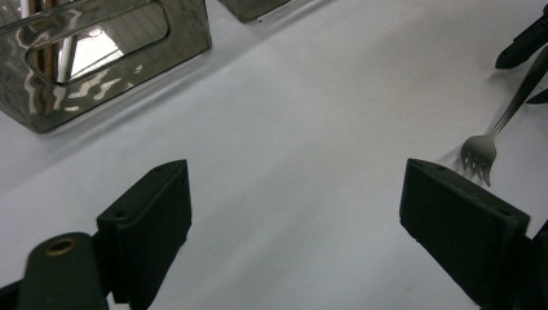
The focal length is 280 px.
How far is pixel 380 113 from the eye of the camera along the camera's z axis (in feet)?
0.721

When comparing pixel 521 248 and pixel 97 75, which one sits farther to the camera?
pixel 97 75

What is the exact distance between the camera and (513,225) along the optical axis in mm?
61

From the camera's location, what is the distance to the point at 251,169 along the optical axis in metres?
0.196

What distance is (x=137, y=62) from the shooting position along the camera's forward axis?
20.0cm

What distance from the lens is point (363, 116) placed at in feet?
0.715

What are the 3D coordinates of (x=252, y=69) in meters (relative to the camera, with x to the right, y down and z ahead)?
(-0.017, -0.071, 0.233)

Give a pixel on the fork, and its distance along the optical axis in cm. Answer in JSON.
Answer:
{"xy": [482, 151], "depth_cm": 20.9}

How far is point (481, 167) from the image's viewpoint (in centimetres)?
20.3

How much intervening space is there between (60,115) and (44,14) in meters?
0.074

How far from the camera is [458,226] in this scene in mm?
74

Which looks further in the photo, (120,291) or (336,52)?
(336,52)

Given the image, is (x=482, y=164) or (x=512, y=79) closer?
(x=482, y=164)

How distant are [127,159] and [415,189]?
0.598ft

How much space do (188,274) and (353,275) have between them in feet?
0.328

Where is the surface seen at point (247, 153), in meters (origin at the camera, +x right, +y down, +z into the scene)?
(-0.018, -0.001, 0.201)

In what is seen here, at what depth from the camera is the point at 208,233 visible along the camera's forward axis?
6.97 inches

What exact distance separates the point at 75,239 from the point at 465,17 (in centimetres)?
34.6
